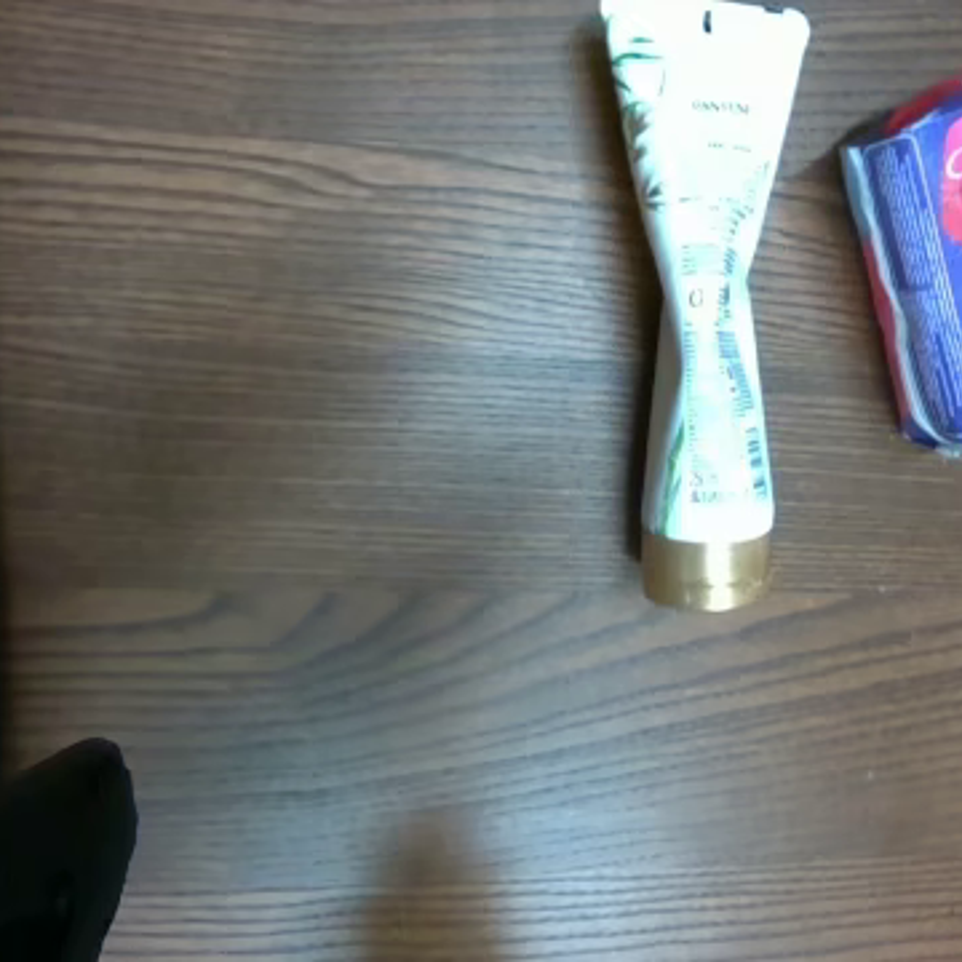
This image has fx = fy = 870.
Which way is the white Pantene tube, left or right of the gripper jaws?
right
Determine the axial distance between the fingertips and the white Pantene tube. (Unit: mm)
248 millimeters
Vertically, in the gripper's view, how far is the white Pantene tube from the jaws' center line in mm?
up: 74 millimeters
